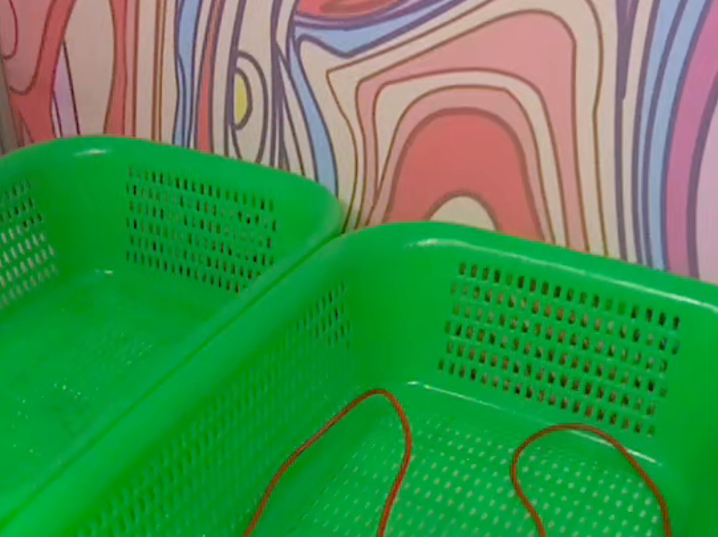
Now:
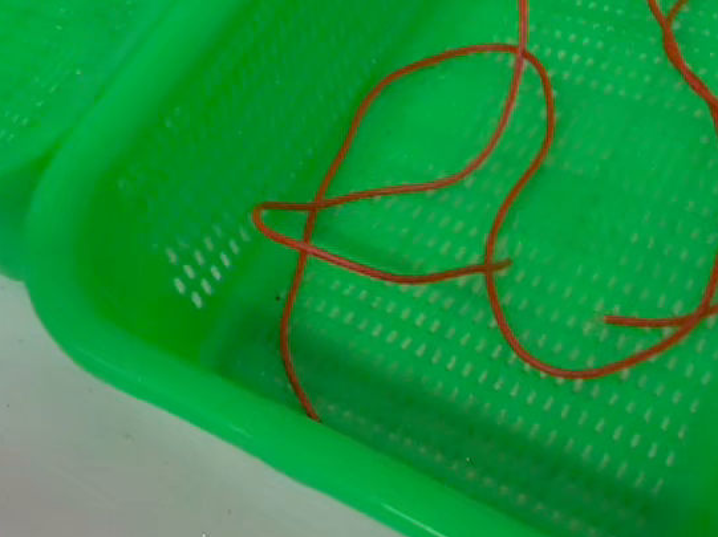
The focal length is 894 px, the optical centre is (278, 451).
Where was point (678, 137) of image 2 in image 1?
out of view
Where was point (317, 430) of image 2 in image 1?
out of view
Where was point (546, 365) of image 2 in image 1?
out of view
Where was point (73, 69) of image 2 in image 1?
[27, 448]
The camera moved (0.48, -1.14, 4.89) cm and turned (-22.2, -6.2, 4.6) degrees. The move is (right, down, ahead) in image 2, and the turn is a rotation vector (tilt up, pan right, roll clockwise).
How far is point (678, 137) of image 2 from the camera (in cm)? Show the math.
Same point in image 1: out of view, so can't triangulate
Estimated depth ≈ 37.9 cm
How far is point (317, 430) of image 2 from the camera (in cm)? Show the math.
Same point in image 1: out of view, so can't triangulate
Estimated depth ≈ 24.0 cm
